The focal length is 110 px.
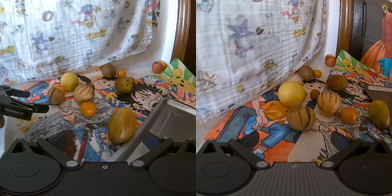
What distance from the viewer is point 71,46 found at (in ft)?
1.058

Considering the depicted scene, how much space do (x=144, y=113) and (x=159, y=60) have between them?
0.401m

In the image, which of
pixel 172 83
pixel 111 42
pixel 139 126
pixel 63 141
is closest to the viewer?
pixel 63 141

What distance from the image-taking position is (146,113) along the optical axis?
0.863 feet

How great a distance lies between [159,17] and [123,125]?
57.3 centimetres

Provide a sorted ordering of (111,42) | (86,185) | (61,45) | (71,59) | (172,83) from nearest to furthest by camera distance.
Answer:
(86,185) < (61,45) < (71,59) < (111,42) < (172,83)

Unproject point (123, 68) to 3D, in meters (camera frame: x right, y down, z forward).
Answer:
(0.112, -0.131, 0.484)

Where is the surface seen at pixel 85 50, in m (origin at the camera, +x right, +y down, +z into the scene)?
(-0.041, -0.155, 0.348)

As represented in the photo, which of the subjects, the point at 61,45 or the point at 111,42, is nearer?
the point at 61,45

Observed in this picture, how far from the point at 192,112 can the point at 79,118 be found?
31.3 centimetres

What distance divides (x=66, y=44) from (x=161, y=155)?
353mm

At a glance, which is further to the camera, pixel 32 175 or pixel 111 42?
pixel 111 42

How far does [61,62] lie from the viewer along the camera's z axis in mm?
337

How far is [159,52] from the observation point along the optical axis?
1.718 ft

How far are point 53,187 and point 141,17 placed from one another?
515mm

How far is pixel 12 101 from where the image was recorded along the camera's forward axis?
0.148 m

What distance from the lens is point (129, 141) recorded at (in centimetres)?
18.8

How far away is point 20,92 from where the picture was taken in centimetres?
24.4

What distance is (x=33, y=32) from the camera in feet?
0.817

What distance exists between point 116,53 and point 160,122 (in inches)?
11.83

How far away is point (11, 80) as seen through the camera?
0.299m

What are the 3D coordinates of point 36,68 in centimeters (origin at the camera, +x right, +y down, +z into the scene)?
(-19.4, -9.5, 31.1)

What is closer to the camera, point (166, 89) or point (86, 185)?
point (86, 185)
